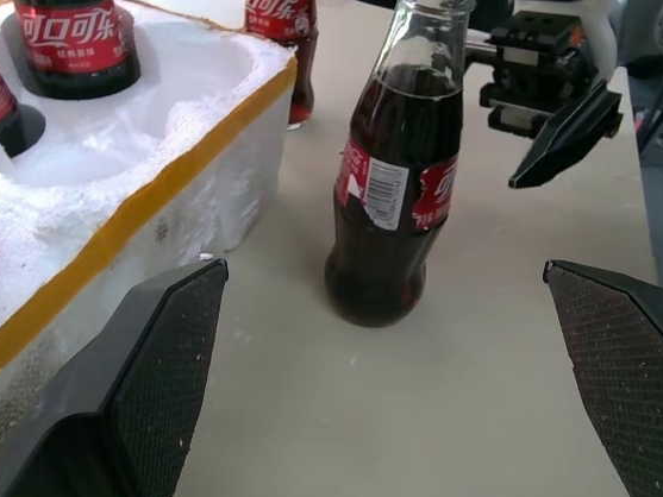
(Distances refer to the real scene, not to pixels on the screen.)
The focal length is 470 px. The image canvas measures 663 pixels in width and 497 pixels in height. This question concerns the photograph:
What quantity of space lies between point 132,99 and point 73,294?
149mm

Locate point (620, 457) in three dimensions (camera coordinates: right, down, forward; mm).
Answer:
(47, 34, 76)

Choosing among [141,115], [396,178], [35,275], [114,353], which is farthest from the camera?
[141,115]

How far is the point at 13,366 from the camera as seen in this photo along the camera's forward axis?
15.0cm

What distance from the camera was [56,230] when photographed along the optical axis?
160 mm

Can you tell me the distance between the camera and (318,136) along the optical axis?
0.39 m

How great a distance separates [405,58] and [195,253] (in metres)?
0.13

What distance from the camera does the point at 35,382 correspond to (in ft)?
0.54

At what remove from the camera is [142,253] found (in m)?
0.19

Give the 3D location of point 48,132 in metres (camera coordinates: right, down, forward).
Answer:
(-0.146, -0.060, 0.243)

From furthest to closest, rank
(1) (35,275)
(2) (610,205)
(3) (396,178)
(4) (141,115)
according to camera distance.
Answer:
(2) (610,205) → (4) (141,115) → (3) (396,178) → (1) (35,275)

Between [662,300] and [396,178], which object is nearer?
[662,300]

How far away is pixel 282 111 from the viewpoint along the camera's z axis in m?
0.27

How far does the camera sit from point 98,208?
167 mm

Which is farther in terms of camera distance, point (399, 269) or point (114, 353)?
point (399, 269)

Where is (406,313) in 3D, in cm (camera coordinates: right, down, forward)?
(4.1, 3.6, 25.9)

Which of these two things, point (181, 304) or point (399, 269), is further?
point (399, 269)

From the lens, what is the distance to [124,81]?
0.27m

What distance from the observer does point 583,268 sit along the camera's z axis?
0.302ft

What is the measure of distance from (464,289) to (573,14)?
0.527 feet

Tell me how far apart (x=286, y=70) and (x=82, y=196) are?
131 mm

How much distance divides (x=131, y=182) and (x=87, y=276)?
0.128 ft

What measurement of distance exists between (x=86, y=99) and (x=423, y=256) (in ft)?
0.67
